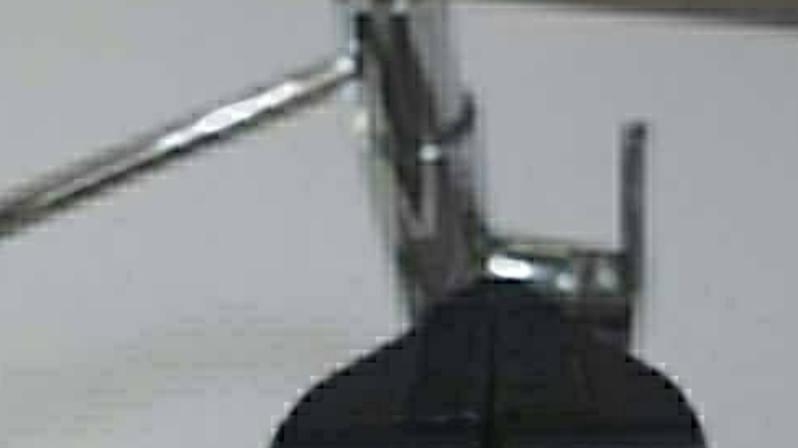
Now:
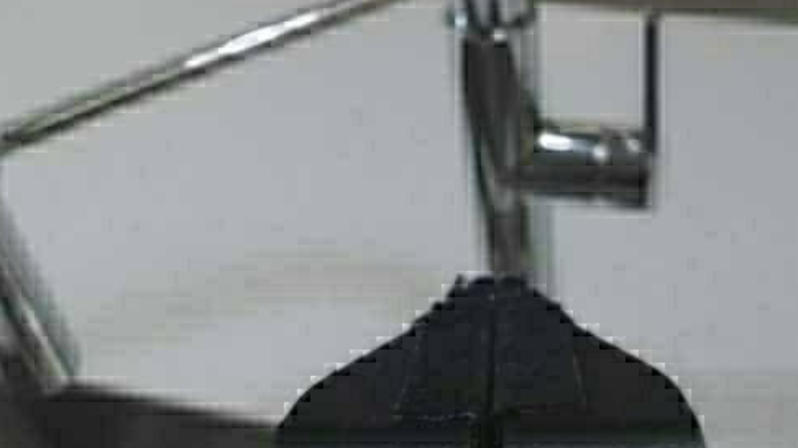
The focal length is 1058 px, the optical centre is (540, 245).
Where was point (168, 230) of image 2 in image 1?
[64, 291]
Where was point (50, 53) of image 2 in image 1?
out of view
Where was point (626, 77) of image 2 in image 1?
[603, 95]
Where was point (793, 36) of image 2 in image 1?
[796, 45]
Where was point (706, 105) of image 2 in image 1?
[697, 132]
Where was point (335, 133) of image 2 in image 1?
[264, 166]
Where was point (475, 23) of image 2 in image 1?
[397, 120]
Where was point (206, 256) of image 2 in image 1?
[106, 327]
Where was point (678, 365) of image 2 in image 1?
out of view
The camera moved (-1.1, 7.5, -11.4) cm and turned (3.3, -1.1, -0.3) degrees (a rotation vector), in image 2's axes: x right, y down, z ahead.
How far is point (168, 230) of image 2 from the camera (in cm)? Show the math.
Same point in image 1: (64, 291)
Lens distortion: small
Without the rotation = (64, 291) rotated by (-3.3, 1.1, 0.3) degrees = (86, 349)
Shift in y = 349 - 230 = 119 px
Pixels from centre = 349 - 245 = 104 px
Depth = (focal length * move down - pixels from centre * move ahead) / shift = (1058 * 7.5 - 104 * (-11.4)) / 119 = (7935 - (-1185.6)) / 119 = 9120.6 / 119 = 76.6 cm
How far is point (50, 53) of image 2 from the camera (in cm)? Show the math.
Same point in image 1: out of view, so can't triangulate
Estimated depth ≈ 95.8 cm
